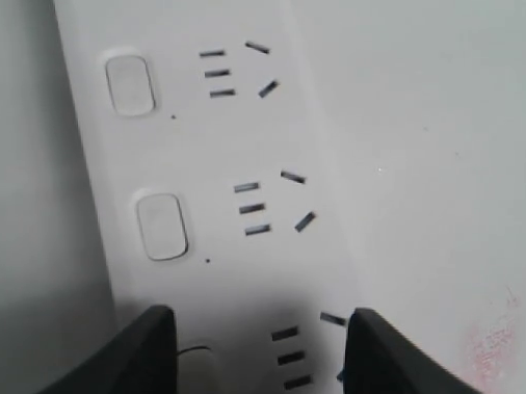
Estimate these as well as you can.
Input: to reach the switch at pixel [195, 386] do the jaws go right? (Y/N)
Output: N
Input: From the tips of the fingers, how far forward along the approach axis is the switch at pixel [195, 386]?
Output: ~0.6 cm
